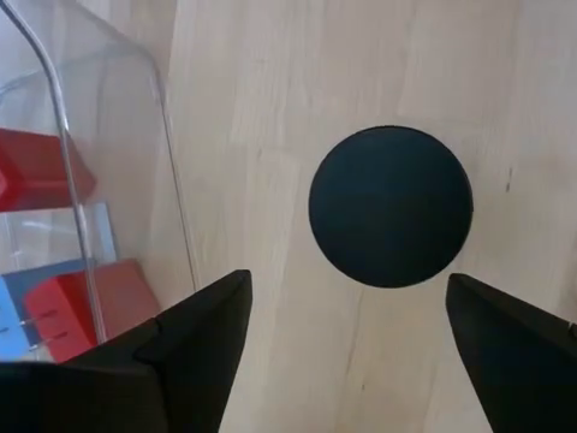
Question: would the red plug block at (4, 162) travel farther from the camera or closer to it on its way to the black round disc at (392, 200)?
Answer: closer

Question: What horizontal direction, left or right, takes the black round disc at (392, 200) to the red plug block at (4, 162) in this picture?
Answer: left

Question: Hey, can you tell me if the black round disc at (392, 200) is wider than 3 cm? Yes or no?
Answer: yes

